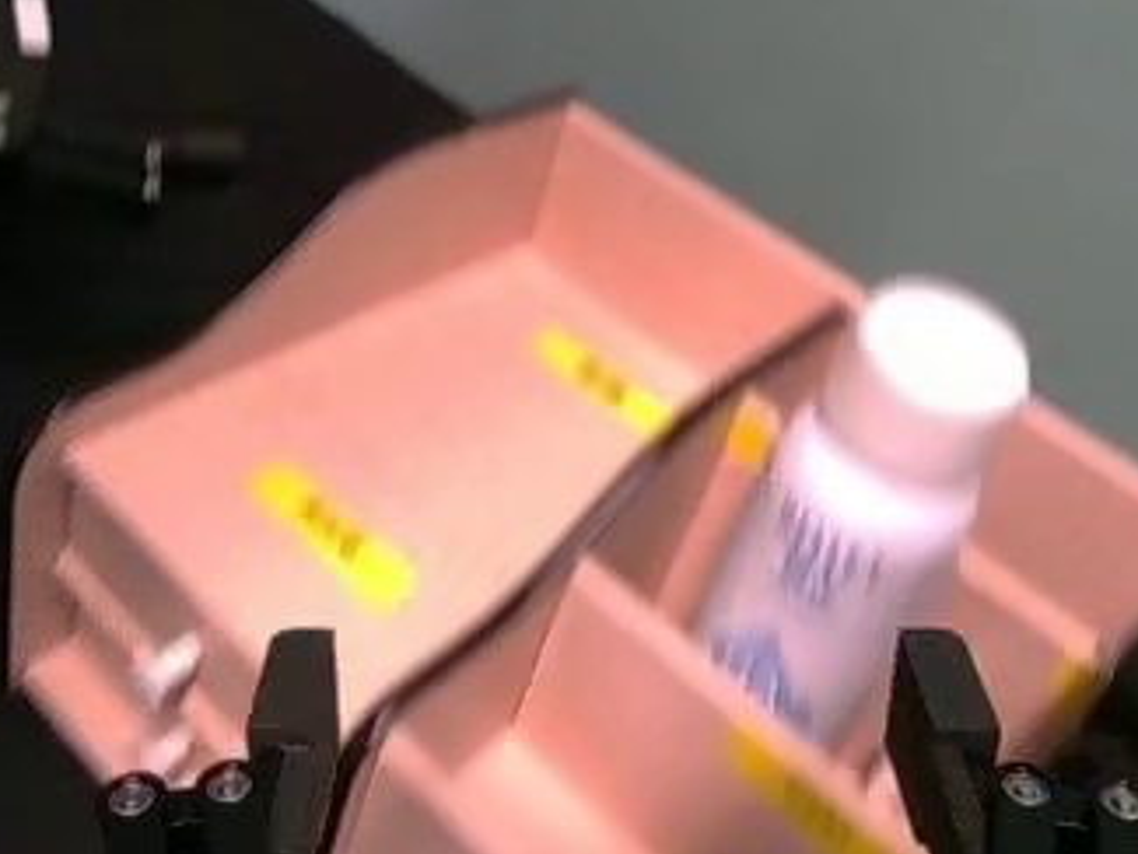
Say which is more distant from the camera: the facial cleanser at (873,495) or the tiered storage box at (432,407).
the tiered storage box
Does the facial cleanser at (873,495) measure less than 2 centimetres from side to side?
no
What's your best estimate of how long the facial cleanser at (873,495) is?
9.9 centimetres
What's the distance between the tiered storage box at (432,407) and the facial cleanser at (873,495)?
14.4 centimetres
